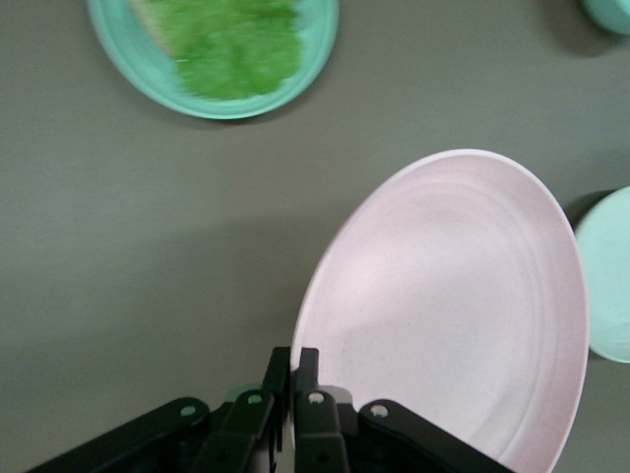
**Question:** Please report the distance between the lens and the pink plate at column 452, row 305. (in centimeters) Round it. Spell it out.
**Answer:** Twenty-one centimetres.

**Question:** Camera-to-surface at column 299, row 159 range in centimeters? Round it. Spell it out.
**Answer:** Thirty-six centimetres.

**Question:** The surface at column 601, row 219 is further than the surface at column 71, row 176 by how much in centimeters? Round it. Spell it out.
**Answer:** Seven centimetres.

